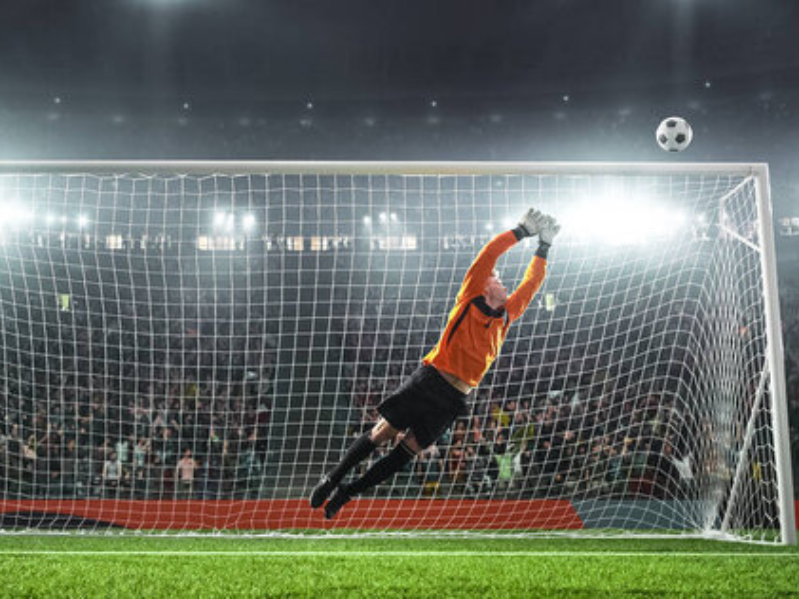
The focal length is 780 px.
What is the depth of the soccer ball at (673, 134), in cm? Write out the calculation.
Opposite edges: (654, 134), (693, 134)
Actual size ≈ 29.5 cm
Apparent size = 693 − 654 = 39 px
Depth = focal length × actual size ÷ apparent size = 780 × 29.5 ÷ 39 = 590.0 cm
